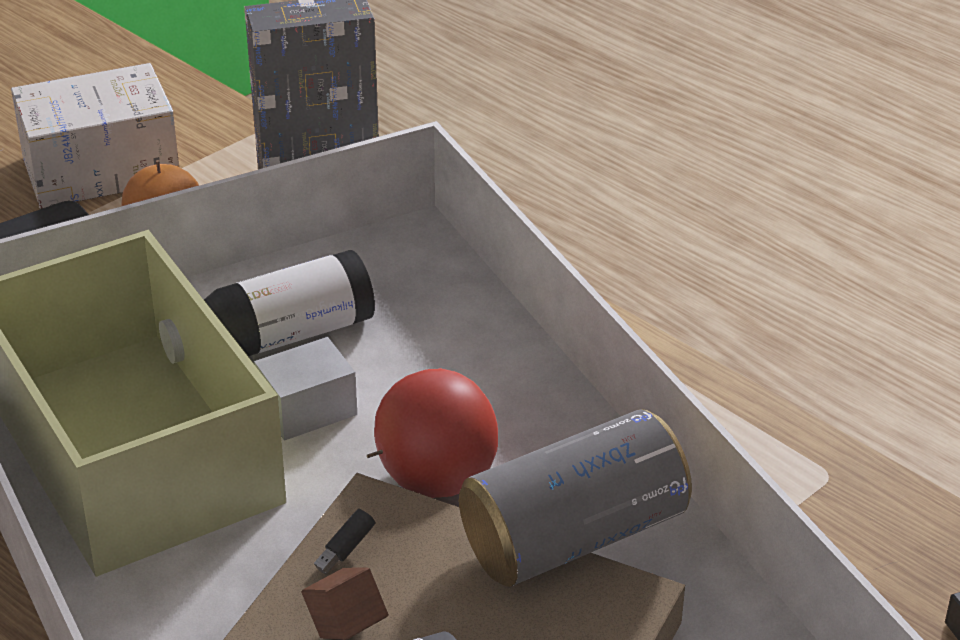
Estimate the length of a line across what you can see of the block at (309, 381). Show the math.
Actual span ≈ 5.5 cm
Edge pixels: (297, 347), (325, 425)
Span in pixels = sqrt((325 - 297)^2 + (425 - 347)^2) = 83 px
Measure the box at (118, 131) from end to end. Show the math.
Actual span ≈ 11.7 cm
Edge pixels: (21, 149), (173, 121)
Span in pixels = sqrt((173 - 21)^2 + (149 - 121)^2) = 155 px
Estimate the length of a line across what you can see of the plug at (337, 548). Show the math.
Actual span ≈ 4.3 cm
Edge pixels: (319, 570), (368, 514)
Span in pixels = sqrt((368 - 319)^2 + (570 - 514)^2) = 74 px
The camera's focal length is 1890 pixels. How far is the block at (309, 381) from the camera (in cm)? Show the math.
Depth = focal length * actual span / span in pixels = 1890 * 5.5 / 83 = 125.2 cm
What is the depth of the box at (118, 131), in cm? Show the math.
Depth = focal length * actual span / span in pixels = 1890 * 11.7 / 155 = 142.7 cm
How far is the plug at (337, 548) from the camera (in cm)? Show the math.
Depth = focal length * actual span / span in pixels = 1890 * 4.3 / 74 = 109.8 cm
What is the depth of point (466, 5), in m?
3.638
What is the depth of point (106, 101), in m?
1.446
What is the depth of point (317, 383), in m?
1.220
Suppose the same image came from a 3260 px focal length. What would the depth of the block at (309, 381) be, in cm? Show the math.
Depth = focal length * actual span / span in pixels = 3260 * 5.5 / 83 = 216.0 cm
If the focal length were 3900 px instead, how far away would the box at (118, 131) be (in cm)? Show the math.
Depth = focal length * actual span / span in pixels = 3900 * 11.7 / 155 = 294.4 cm
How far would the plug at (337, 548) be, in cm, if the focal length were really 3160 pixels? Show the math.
Depth = focal length * actual span / span in pixels = 3160 * 4.3 / 74 = 183.6 cm
